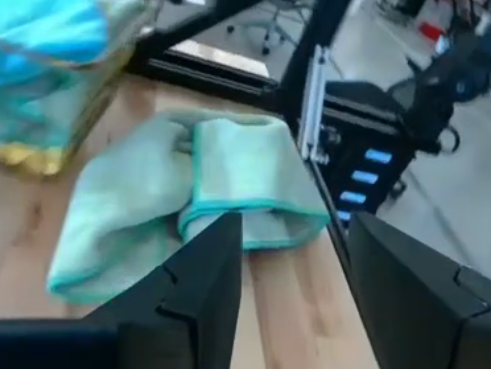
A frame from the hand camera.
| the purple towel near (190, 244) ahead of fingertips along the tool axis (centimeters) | Not in this picture |
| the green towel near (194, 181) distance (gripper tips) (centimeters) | 24.2 |
